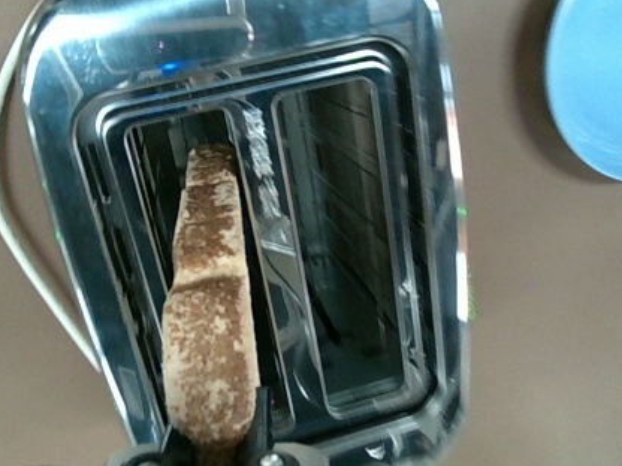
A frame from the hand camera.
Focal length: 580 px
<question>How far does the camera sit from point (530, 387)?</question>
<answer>Close to 52.8 centimeters.</answer>
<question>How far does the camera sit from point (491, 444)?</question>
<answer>Close to 54.2 centimeters.</answer>
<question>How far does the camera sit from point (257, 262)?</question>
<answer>Close to 22.5 centimeters.</answer>
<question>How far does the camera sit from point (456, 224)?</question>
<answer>Close to 23.7 centimeters.</answer>
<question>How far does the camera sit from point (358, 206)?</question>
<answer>Close to 24.5 centimeters.</answer>
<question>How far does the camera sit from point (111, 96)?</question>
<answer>Close to 18.6 centimeters.</answer>
